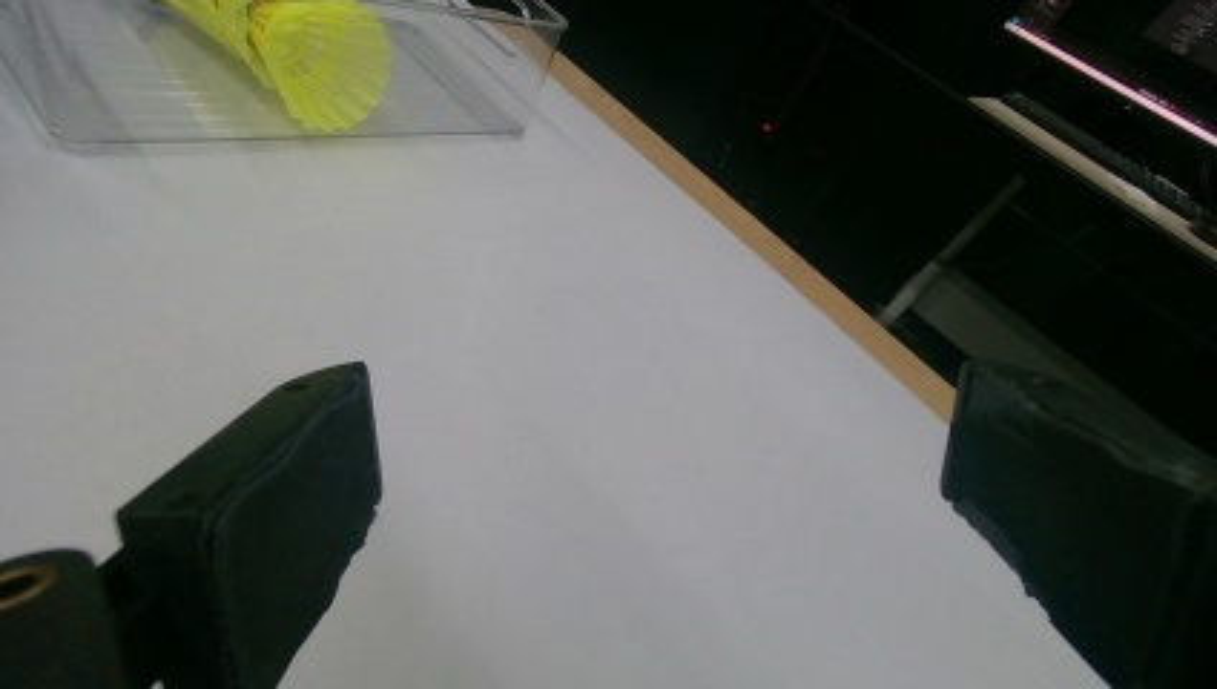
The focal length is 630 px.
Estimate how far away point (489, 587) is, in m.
0.195
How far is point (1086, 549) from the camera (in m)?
0.069
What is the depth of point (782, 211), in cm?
175.3
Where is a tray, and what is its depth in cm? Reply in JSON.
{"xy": [434, 107], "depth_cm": 35.7}
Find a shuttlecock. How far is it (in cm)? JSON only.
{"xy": [308, 47], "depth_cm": 28.4}
